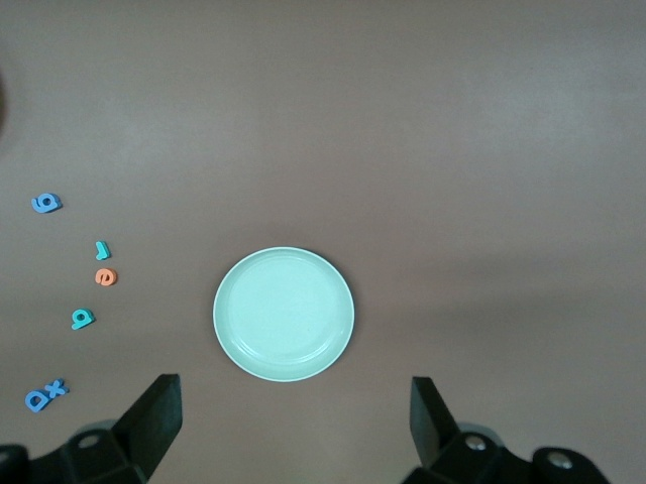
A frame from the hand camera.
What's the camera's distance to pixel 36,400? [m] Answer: ~0.590 m
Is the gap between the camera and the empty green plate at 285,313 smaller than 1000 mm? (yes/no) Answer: yes
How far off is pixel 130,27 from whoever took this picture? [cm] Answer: ~51.4 cm
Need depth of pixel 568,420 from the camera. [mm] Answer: ~607 mm
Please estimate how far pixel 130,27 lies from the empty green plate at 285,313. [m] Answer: ~0.441 m
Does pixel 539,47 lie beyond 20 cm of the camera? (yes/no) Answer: yes
